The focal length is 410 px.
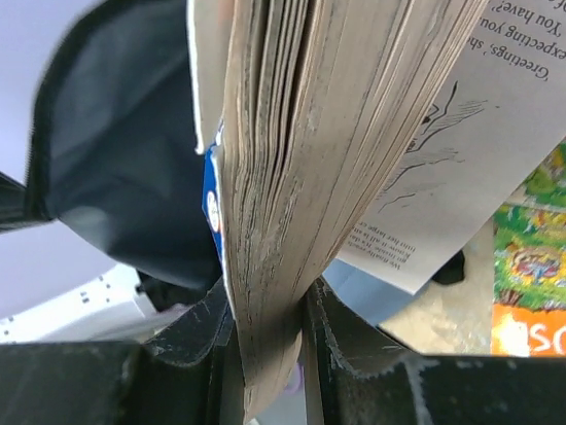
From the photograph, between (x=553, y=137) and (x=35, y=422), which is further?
(x=553, y=137)

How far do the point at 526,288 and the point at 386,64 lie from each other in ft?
0.713

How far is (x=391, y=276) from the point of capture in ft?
0.602

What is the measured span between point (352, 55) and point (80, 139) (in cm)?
22.0

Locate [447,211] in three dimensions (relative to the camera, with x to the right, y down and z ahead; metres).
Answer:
(0.067, 0.000, 0.166)

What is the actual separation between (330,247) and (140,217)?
0.774 feet

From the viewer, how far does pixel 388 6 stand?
66mm

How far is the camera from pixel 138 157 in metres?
0.276

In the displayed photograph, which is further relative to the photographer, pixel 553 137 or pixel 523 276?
pixel 523 276

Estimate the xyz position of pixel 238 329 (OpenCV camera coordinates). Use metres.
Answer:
(-0.011, 0.029, 0.100)

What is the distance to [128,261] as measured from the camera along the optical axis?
0.327 meters

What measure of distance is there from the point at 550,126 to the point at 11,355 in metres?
0.163

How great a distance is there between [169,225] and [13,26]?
48.9 cm

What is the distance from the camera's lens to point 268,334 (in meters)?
0.110

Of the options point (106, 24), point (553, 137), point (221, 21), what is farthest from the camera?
point (106, 24)

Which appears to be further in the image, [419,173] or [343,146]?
[419,173]

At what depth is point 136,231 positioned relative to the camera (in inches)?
12.21

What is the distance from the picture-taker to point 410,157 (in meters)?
0.160

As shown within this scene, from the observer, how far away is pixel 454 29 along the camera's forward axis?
0.074 meters

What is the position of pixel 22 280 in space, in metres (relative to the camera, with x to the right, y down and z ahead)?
(-0.470, 0.123, 0.716)

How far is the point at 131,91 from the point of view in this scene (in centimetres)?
24.7

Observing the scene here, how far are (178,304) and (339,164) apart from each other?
1.558 feet

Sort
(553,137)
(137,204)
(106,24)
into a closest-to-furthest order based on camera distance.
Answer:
(553,137) → (106,24) → (137,204)
